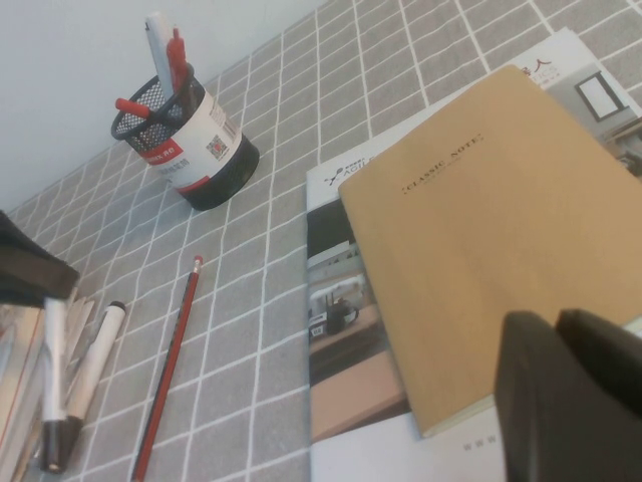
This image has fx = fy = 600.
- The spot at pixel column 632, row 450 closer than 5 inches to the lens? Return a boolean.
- True
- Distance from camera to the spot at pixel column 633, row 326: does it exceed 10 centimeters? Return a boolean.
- True
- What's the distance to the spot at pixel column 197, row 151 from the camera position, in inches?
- 20.1 inches.
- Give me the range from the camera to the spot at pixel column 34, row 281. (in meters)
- 0.399 meters.
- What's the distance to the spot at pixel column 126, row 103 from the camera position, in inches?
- 19.4 inches.
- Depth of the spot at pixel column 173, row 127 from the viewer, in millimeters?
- 494 millimeters.
